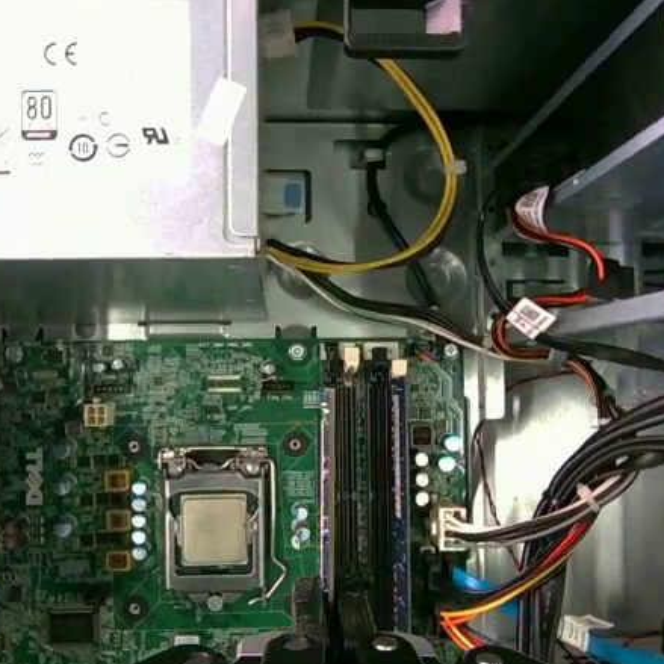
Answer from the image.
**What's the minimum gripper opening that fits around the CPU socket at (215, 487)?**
Approximately 45 mm.

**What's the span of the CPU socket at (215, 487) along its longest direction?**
Somewhere around 67 mm.

